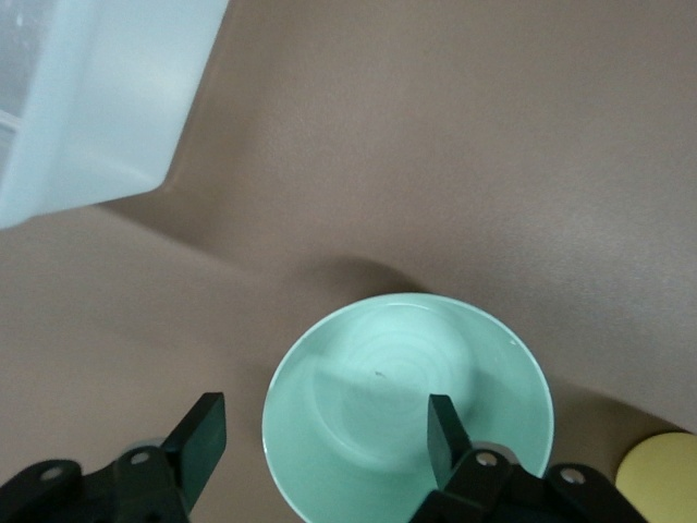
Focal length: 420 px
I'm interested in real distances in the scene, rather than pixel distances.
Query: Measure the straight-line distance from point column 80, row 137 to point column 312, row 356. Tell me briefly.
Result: 12.9 centimeters
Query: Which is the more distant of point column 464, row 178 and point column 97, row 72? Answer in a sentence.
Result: Point column 464, row 178 sits farther back.
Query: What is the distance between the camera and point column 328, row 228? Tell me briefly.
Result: Around 20.2 centimeters.
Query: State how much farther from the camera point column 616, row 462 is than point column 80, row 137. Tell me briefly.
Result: About 10.0 centimeters further away.
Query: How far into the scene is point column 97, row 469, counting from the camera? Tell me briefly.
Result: 22.5 centimeters from the camera.
